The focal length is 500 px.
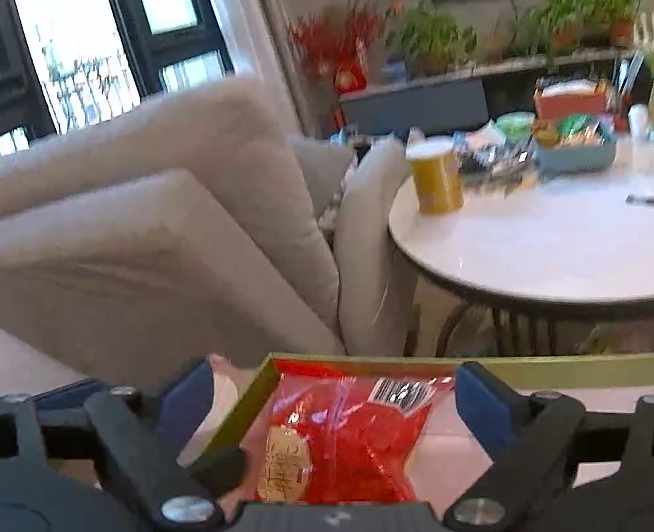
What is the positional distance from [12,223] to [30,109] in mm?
860

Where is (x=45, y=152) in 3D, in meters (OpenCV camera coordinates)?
(-0.380, -0.149, 0.579)

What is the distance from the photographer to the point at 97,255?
489 millimetres

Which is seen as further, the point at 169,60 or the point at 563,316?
the point at 169,60

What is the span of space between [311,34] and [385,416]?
7.626 ft

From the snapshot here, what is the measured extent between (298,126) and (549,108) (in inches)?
59.12

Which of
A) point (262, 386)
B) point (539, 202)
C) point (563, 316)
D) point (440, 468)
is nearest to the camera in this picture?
point (440, 468)

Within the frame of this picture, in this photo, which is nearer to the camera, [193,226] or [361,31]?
[193,226]

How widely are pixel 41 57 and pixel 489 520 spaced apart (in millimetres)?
1670

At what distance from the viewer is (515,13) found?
6.527 feet

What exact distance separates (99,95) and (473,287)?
150.4 centimetres

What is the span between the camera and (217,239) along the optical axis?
1.609 feet

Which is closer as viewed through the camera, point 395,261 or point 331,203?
point 331,203

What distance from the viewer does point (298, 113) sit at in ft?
7.77

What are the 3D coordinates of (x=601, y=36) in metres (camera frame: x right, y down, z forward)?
(1.247, -1.034, 1.829)

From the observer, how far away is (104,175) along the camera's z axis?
54.1 cm

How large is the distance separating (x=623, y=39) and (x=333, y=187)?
1.89 meters

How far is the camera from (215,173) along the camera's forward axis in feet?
1.75

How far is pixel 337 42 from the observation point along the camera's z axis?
87.66 inches

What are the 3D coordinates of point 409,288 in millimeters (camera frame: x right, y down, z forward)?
(161, 45, 968)

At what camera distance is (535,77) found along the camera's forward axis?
1.99 m

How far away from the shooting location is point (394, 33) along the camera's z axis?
2163mm

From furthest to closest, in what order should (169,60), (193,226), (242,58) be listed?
(242,58), (169,60), (193,226)
